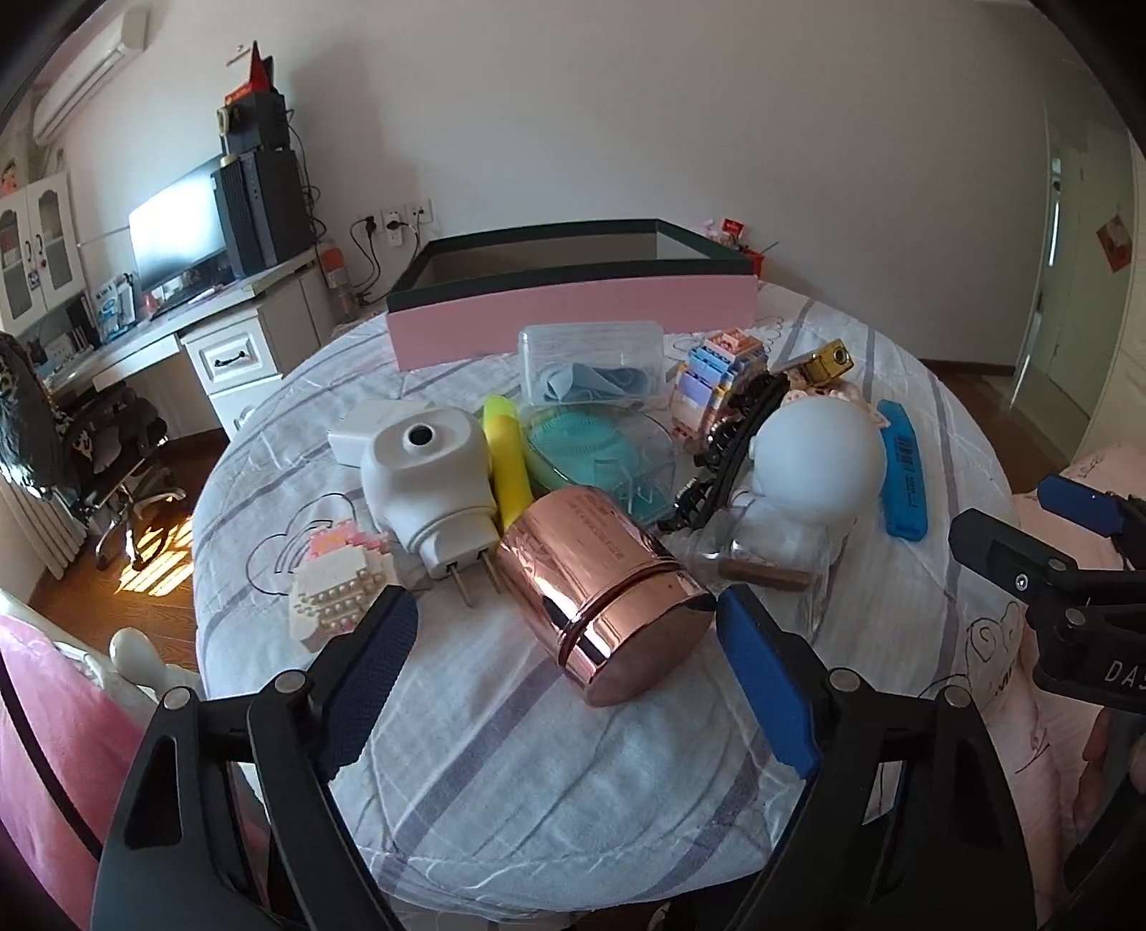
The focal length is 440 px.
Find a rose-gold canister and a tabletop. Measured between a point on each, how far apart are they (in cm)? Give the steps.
Rose-gold canister: pixel (601, 587), depth ≈ 10.3 cm
Tabletop: pixel (502, 788), depth ≈ 9.7 cm
Gap in the image plane ≈ 6.4 cm
Depth gap = 10.3 − 9.7 = 0.6 cm
Distance = √(gap in the image plane² + depth gap²) = √(6.4² + 0.6²) = 6.4 cm
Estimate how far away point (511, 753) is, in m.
0.105
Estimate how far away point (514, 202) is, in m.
1.243
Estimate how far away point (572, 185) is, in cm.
122.2
